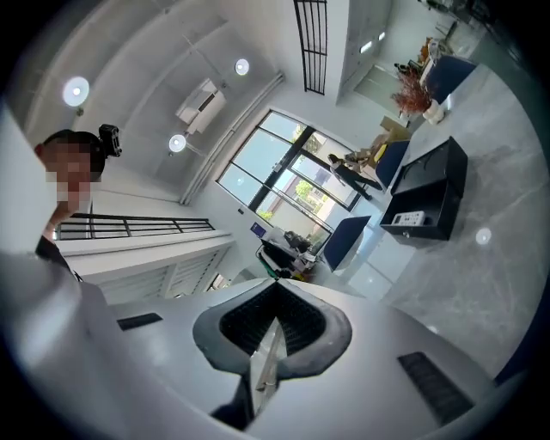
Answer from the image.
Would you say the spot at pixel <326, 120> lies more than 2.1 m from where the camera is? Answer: yes
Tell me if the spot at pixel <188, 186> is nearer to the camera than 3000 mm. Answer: no
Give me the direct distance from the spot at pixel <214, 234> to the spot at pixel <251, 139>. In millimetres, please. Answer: Just about 3354 mm.
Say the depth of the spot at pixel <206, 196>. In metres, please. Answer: 4.195 m.
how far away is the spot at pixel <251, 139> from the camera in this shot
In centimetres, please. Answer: Depth: 406.6 cm.
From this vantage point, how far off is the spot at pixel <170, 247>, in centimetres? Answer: 209.5 cm or so.
